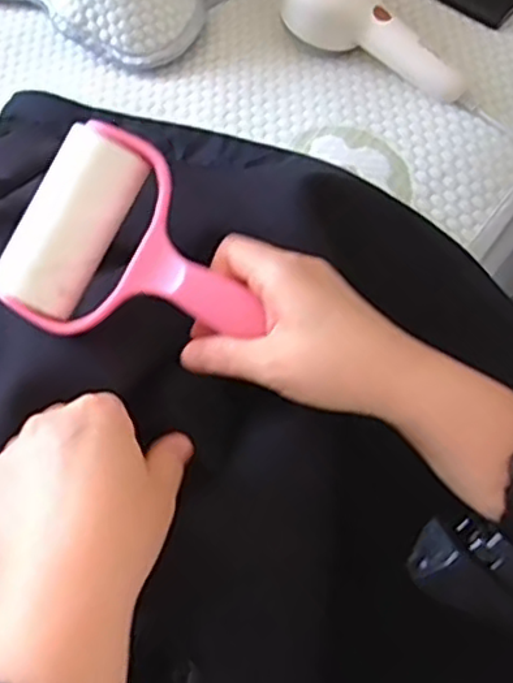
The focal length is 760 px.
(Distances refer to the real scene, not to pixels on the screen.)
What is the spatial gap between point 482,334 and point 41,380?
28.1 centimetres

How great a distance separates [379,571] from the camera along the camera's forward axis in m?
0.424

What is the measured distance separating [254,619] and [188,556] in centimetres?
4.7

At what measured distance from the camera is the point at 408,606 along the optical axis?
425 mm

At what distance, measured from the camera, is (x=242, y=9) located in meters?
0.676

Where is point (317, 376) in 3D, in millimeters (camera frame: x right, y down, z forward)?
(29, 17, 377)

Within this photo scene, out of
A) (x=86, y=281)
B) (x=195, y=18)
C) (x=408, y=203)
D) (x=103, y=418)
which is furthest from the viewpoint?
(x=195, y=18)

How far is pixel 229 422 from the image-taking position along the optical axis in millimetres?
424

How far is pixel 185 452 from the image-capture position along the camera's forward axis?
393mm

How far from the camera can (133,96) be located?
62.7 cm

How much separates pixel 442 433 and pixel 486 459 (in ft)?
0.075

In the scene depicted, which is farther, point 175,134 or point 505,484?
point 175,134

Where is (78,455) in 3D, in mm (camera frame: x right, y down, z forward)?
(-75, 47, 321)

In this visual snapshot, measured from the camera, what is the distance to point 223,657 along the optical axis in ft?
1.303

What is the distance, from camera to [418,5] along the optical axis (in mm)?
667

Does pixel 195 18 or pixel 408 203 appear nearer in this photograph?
pixel 408 203

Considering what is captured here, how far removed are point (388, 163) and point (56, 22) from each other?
1.028ft

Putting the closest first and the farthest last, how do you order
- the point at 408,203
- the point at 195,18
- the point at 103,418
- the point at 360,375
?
the point at 103,418, the point at 360,375, the point at 408,203, the point at 195,18

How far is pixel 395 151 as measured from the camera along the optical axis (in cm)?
59.3

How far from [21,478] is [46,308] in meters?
0.112

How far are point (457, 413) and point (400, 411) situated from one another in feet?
0.087

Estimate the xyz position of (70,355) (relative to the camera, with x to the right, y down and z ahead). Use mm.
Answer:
(-103, 7, 418)

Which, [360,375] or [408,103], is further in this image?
[408,103]
